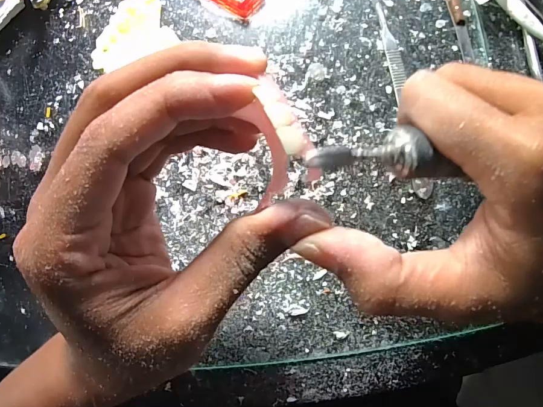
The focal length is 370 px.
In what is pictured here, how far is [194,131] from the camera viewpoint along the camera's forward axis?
126mm

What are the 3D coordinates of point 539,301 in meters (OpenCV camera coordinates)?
(0.089, 0.031, 0.096)

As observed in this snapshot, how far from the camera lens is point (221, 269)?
10.9 cm

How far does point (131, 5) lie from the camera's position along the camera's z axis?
18.5cm

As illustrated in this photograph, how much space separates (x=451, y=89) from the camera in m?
0.099

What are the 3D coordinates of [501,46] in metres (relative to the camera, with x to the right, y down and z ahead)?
(0.154, -0.113, 0.203)

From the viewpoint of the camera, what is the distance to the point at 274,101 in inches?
3.89

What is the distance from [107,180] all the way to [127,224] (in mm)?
44

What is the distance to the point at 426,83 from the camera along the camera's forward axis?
0.104m

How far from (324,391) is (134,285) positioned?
0.161 meters

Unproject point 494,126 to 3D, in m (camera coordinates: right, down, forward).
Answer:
(0.059, -0.022, 0.086)

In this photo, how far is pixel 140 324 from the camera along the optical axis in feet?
0.347

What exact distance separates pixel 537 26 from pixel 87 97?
10.25 inches

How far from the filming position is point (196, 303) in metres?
0.108

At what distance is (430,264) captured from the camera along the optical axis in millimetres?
103
